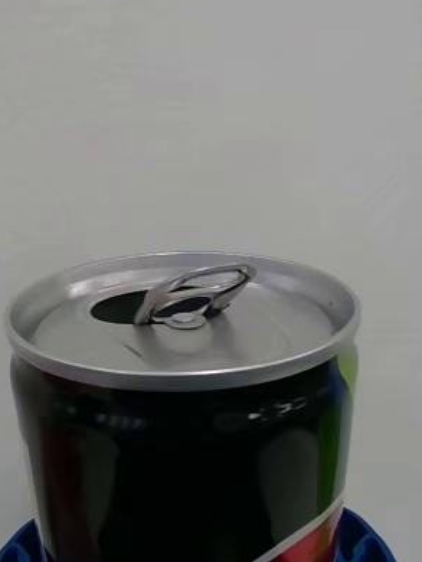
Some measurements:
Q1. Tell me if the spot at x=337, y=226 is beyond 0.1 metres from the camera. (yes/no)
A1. yes

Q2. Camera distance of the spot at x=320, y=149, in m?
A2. 0.178

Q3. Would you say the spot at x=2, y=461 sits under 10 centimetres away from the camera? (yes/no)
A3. no

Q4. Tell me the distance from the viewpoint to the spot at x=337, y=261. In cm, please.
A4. 19.1

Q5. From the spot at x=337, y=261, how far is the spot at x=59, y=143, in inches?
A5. 3.7

